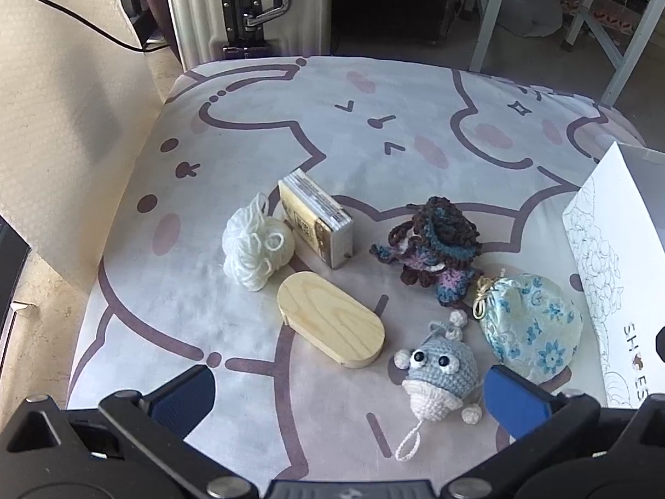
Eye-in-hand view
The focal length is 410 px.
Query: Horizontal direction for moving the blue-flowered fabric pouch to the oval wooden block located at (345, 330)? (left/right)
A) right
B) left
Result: B) left
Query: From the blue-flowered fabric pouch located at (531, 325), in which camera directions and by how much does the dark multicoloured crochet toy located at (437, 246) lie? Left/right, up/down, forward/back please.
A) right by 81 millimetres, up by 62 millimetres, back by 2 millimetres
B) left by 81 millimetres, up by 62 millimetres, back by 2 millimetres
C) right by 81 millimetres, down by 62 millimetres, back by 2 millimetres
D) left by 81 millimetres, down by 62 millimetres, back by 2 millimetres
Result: B) left by 81 millimetres, up by 62 millimetres, back by 2 millimetres
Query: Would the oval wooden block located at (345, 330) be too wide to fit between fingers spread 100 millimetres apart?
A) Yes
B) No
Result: B) No
